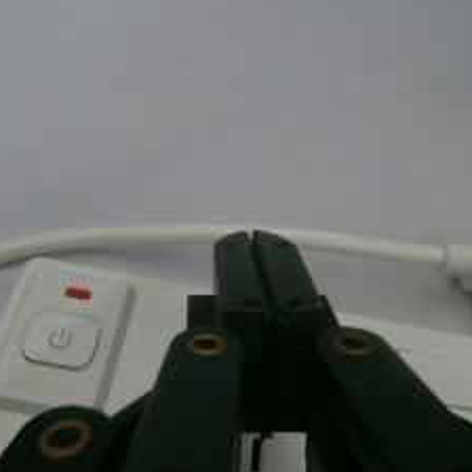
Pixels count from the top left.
the power button at (62, 340) width (real) ... 1.8 centimeters
the power button at (62, 340) depth value ... 11.5 centimeters
